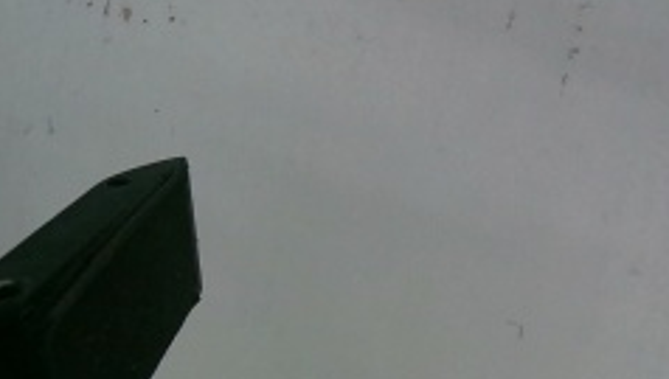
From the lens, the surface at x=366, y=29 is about 25.2 cm away.
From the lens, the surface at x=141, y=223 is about 8.3 cm away.
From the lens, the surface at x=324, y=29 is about 25.8 cm away.
